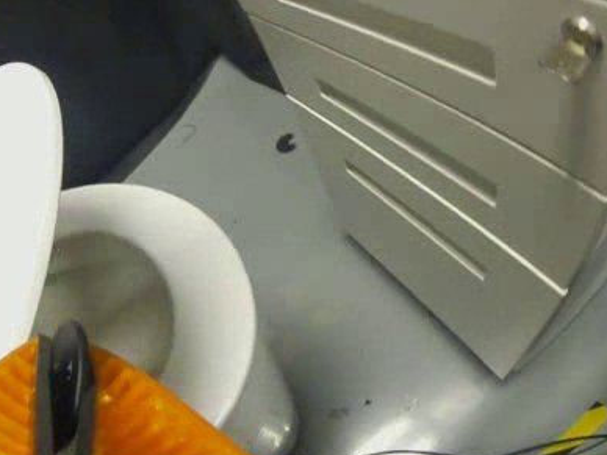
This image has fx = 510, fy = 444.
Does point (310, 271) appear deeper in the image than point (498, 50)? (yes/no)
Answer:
yes
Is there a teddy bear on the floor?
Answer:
No, there isn't.
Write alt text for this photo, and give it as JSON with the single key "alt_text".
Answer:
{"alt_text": "A white toilet bowl with its lid raised on a grey floor, beside a grey panelled unit with a shiny metal knob, with an orange gripper finger in the foreground."}
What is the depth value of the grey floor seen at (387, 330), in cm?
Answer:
about 74.3 cm
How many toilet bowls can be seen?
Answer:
Just one.
